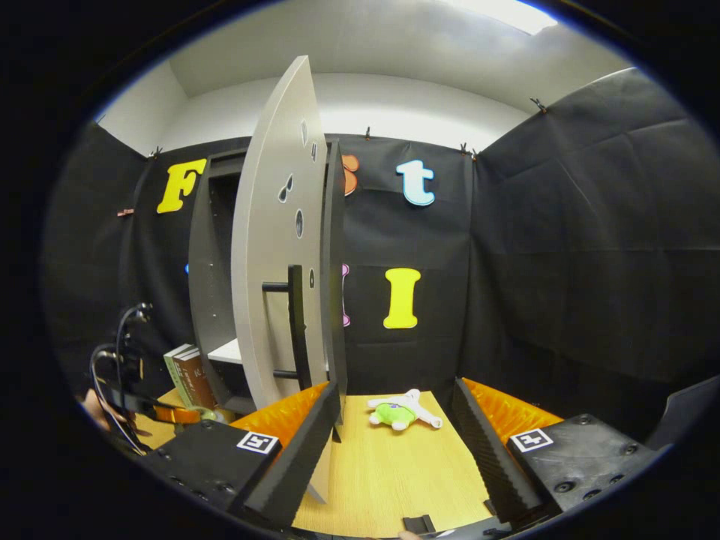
So which is further, the black bar handle @ <295, 322> or the spot at pixel <360, 126>?
(a) the black bar handle @ <295, 322> (b) the spot at pixel <360, 126>
-> b
So which is further, the spot at pixel <345, 133> or the spot at pixel <527, 435>?
(a) the spot at pixel <527, 435> (b) the spot at pixel <345, 133>
-> b
So which is further, the spot at pixel <460, 114> or the spot at pixel <541, 343>?
(a) the spot at pixel <541, 343> (b) the spot at pixel <460, 114>
-> b
